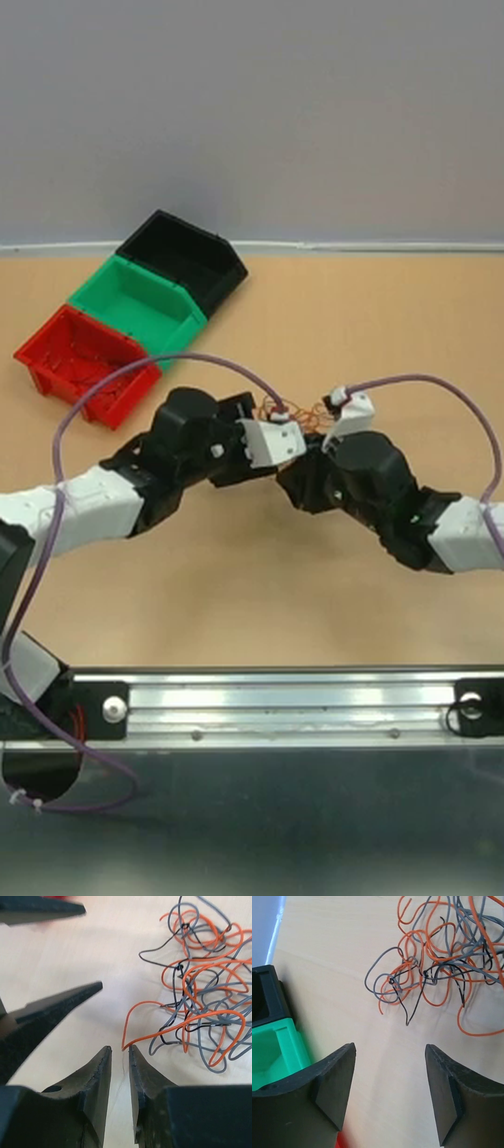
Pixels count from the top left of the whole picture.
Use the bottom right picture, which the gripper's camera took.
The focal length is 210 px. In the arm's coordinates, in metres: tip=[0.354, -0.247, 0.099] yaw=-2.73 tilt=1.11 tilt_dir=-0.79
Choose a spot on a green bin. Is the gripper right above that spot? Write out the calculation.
Green bin: pixel (259, 1048)
Going straight down, the gripper lands at: (437, 1046)
Offset right in the picture ≈ -0.299 m
Offset up in the picture ≈ -0.003 m
Picture right, in the arm's axes = (cos(yaw), sin(yaw)) = (cos(-2.73), sin(-2.73)) = (-0.916, -0.400)
Picture up, in the arm's axes = (-sin(yaw), cos(yaw)) = (0.400, -0.916)
Move = offset right × picture right + offset up × picture up = -0.299 × (-0.916, -0.400) + (-0.003) × (0.400, -0.916) = (0.273, 0.122) m
Target = tip + move = (0.354, -0.247) + (0.273, 0.122) = (0.627, -0.125) m
Distance to move = √(0.273² + 0.122²) = 0.299 m
Lined up (within 0.02 m)? 0.299 ≥ 0.02, so no
